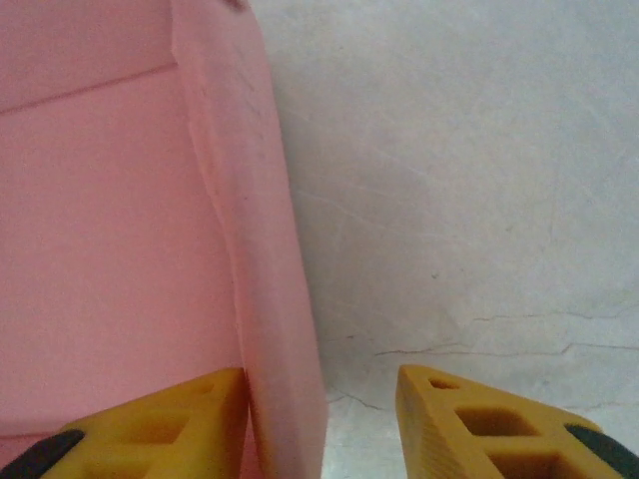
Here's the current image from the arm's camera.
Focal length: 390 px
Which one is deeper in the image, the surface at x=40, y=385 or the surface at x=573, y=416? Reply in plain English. The surface at x=40, y=385, I'd say.
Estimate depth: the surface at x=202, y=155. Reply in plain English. That's 109 millimeters.
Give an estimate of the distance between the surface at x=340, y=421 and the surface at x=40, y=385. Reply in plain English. Straight line: 96 millimeters.
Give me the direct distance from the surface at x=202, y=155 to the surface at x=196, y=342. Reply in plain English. They're about 54 millimeters apart.
